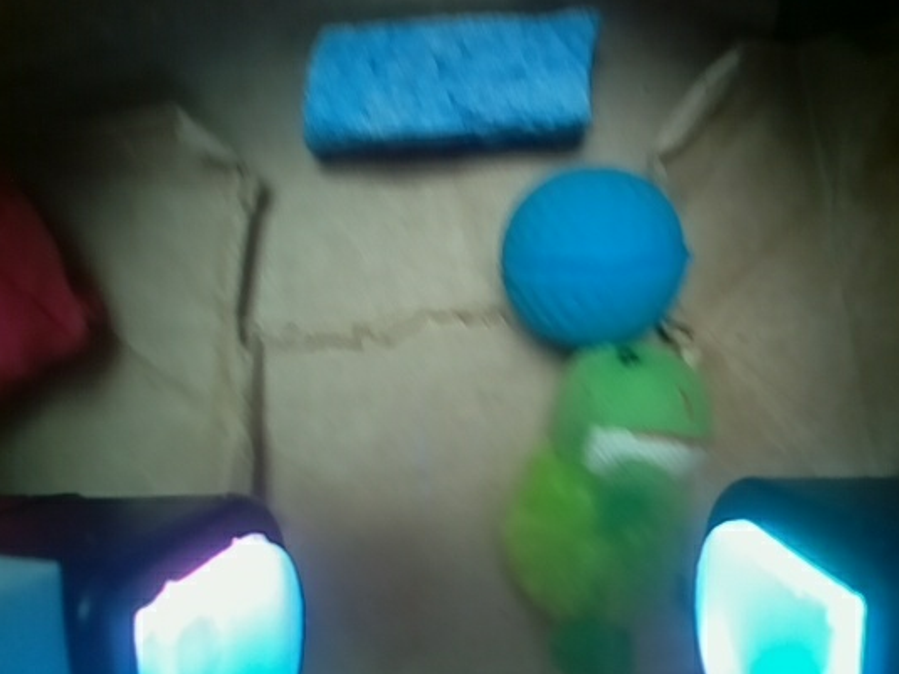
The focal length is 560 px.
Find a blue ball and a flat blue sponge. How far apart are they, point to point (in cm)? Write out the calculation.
Blue ball: pixel (597, 258), depth ≈ 10.5 cm
Flat blue sponge: pixel (449, 78), depth ≈ 12.1 cm
Gap across the image ≈ 5.1 cm
Depth gap = 12.1 − 10.5 = 1.6 cm
Distance = √(gap across the image² + depth gap²) = √(5.1² + 1.6²) = 5.3 cm
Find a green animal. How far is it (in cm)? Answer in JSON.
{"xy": [614, 500], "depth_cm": 10.4}
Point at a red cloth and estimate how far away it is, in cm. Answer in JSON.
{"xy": [19, 288], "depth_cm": 9.9}
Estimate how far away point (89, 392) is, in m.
0.129
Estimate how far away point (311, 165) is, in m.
0.139
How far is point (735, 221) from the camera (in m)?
0.140
